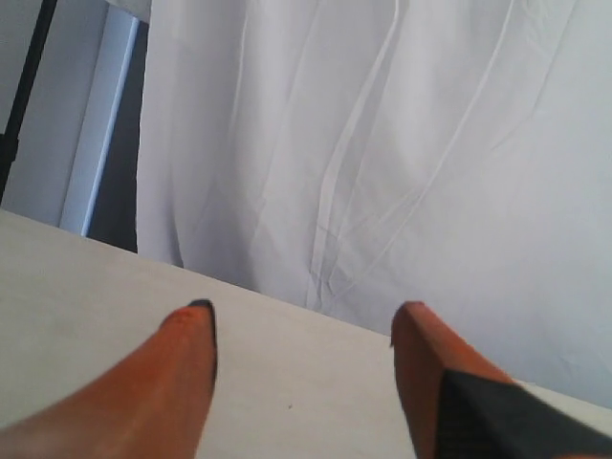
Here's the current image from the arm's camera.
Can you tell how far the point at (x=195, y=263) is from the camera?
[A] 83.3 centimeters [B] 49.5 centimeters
A
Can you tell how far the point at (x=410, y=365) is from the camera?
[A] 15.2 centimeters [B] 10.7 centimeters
B
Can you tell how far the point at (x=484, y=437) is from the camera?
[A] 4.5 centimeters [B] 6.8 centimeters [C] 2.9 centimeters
B
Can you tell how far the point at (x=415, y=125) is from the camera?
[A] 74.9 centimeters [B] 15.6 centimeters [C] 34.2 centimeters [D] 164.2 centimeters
A
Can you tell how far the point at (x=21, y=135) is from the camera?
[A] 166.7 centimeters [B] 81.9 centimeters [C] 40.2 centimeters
B
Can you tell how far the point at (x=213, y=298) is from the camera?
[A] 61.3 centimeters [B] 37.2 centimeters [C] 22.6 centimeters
A
